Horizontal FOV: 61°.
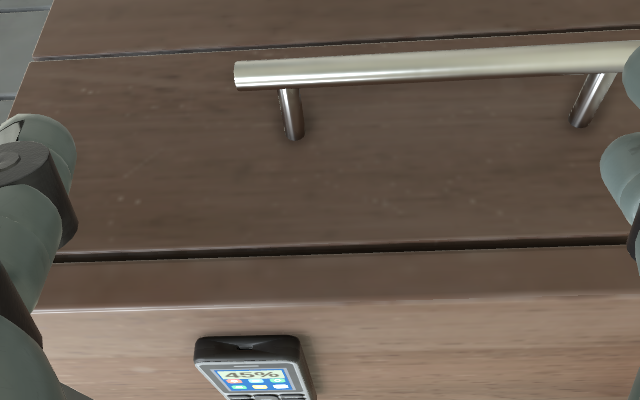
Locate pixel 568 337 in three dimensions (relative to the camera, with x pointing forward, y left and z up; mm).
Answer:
(243, -111, -61)

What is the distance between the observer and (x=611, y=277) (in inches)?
8.08

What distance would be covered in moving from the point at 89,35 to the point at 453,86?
19.7 centimetres

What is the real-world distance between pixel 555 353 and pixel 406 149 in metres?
0.124

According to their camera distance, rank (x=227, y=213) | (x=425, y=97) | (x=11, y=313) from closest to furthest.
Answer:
(x=11, y=313)
(x=227, y=213)
(x=425, y=97)

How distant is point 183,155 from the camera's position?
25.0 centimetres

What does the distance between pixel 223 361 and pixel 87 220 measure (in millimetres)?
84

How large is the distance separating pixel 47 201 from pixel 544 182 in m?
0.193

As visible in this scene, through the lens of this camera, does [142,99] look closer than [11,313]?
No

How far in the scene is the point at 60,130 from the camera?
0.126 m

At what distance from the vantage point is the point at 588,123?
0.240m

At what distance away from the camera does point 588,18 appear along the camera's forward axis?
0.916ft

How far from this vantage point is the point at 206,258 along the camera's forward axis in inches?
8.74

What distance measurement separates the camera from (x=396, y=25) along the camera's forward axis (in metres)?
0.286

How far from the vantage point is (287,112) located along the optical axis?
0.233 meters

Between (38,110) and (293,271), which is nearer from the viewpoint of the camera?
(293,271)

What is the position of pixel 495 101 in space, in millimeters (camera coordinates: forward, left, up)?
(254, -82, 46)

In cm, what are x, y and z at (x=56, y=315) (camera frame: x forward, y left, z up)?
(21.7, 10.5, -4.6)

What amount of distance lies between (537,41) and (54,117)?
0.797 ft

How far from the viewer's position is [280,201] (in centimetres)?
23.3

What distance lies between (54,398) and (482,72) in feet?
0.618

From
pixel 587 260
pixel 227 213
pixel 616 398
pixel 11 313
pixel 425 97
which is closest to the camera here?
pixel 11 313

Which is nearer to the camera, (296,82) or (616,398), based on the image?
(296,82)
